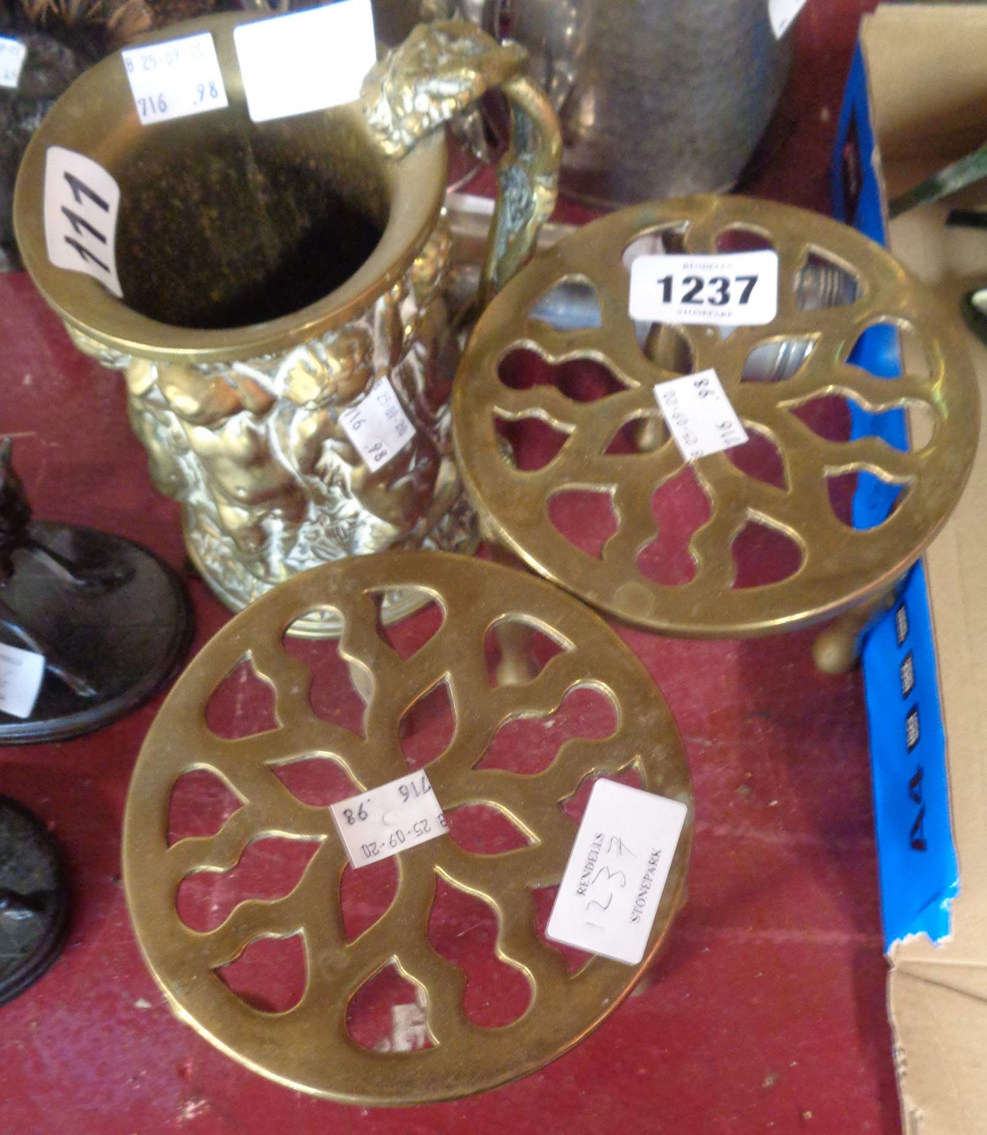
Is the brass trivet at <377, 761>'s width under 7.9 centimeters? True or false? False
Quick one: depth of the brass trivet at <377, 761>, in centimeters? Estimated at 35.9 centimeters.
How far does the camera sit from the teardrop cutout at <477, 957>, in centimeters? About 44.3 centimeters from the camera.
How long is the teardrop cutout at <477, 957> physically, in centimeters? It's about 5.7 centimeters long.
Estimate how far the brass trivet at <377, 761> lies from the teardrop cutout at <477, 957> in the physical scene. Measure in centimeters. Approximately 12.1 centimeters.
